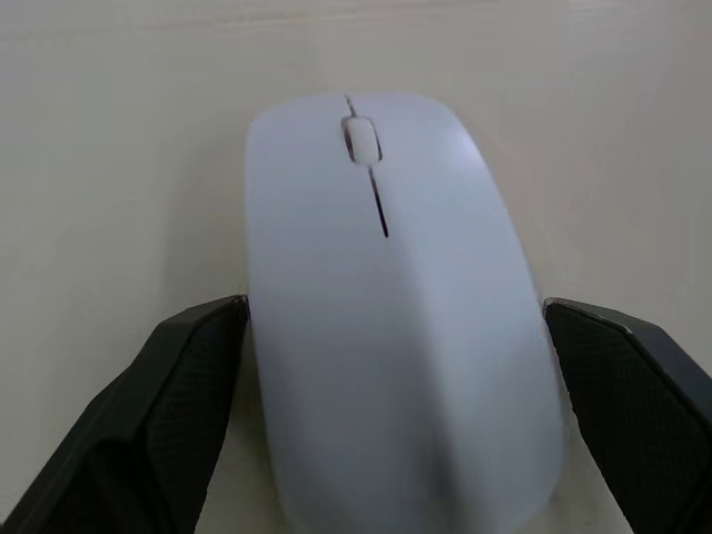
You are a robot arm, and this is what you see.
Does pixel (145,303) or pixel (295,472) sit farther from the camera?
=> pixel (145,303)
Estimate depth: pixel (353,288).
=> about 7.8 cm
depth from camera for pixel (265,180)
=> about 9.5 cm
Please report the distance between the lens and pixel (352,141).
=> about 9.8 cm
